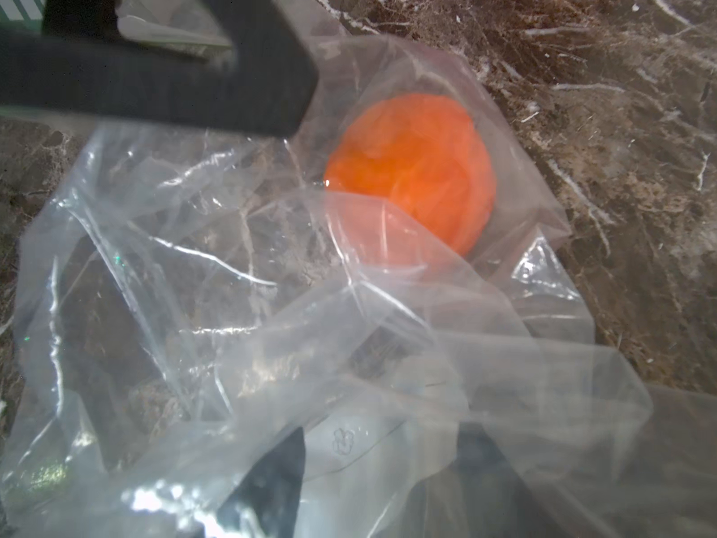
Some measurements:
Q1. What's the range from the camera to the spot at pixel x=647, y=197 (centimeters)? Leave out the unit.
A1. 15.1

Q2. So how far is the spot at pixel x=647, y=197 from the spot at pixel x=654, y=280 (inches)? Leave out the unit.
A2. 1.8

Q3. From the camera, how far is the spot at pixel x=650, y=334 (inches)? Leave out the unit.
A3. 5.1

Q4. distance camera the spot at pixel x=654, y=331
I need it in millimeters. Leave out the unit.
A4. 129

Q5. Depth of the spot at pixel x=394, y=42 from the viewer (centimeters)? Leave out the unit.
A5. 22.8

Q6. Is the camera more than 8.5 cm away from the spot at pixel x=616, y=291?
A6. Yes

